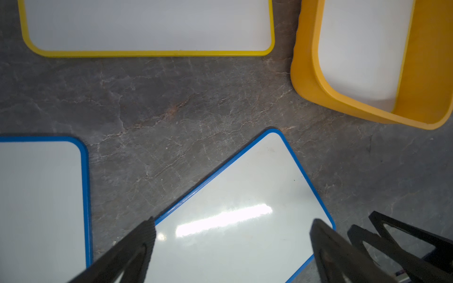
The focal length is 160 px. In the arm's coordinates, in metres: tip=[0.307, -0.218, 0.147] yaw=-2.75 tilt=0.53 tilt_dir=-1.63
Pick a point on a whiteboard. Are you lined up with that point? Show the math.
Whiteboard: pixel (233, 234)
Where the gripper would land: (205, 178)
Offset right in the image ≈ 0.042 m
Offset up in the image ≈ -0.081 m
Image right, in the arm's axes = (cos(yaw), sin(yaw)) = (cos(-2.75), sin(-2.75)) = (-0.924, -0.382)
Image up, in the arm's axes = (-sin(yaw), cos(yaw)) = (0.382, -0.924)
Move = offset right × image right + offset up × image up = 0.042 × (-0.924, -0.382) + (-0.081) × (0.382, -0.924) = (-0.070, 0.059) m
Goal = tip + move = (0.307, -0.218) + (-0.070, 0.059) = (0.237, -0.159) m
Distance to move = √((-0.070)² + 0.059²) = 0.092 m
Lined up (within 0.02 m)? 0.092 ≥ 0.02, so no
